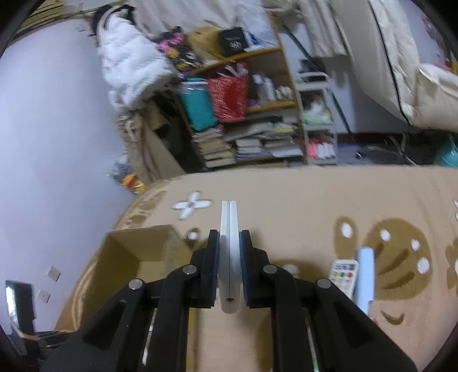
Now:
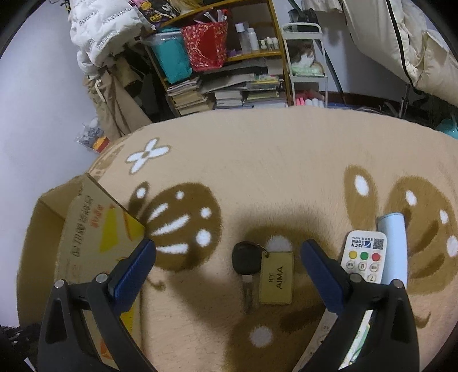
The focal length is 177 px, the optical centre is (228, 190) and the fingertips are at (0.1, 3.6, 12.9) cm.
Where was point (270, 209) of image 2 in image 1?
[283, 246]
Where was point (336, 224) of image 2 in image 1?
[326, 256]
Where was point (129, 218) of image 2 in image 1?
[191, 253]
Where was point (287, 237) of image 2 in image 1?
[296, 265]
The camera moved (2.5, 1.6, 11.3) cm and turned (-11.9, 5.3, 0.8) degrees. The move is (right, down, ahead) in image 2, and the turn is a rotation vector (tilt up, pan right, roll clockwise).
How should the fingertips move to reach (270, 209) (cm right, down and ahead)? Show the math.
In image 1: (283, 246)
Lens distortion: small
Without the rotation = (283, 246) rotated by (11.9, -5.3, -0.8) degrees = (264, 206)
Shift in x = 264 − 270 = -6 px, too small to triangulate
Estimated depth ≈ 18.0 cm
Right of the camera = (x − centre x) × depth / focal length = (270 − 228) × 18.0 / 177 = 4.3 cm
Down from the camera = (y − centre y) × depth / focal length = (209 − 190) × 18.0 / 177 = 1.9 cm
From the fingertips = (right, down, depth) − fingertips = (4.3, 1.9, 18.0) − (0.1, 3.6, 12.9) = (4.2, -1.7, 5.1) cm
Between the fingers? no
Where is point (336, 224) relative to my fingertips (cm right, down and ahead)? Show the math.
In image 1: (326, 256)
Lens distortion: too large to triangulate
Estimated depth ≈ 14.9 cm
Right of the camera ≈ 10.7 cm
Down from the camera ≈ 3.4 cm
From the fingertips = (right, down, depth) − fingertips = (10.7, 3.4, 14.9) − (0.1, 3.6, 12.9) = (10.6, -0.2, 2.0) cm
Between the fingers? no
